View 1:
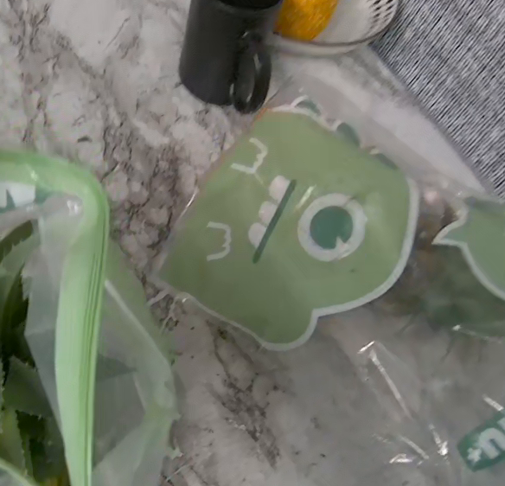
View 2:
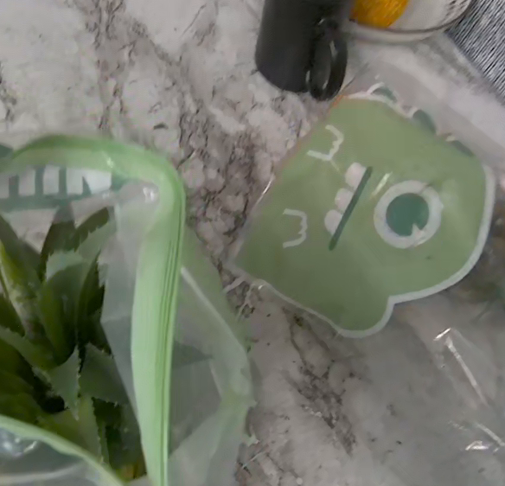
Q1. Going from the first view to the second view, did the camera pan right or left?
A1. left

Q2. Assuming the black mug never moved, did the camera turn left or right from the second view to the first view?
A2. right

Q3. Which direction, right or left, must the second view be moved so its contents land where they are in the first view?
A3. left

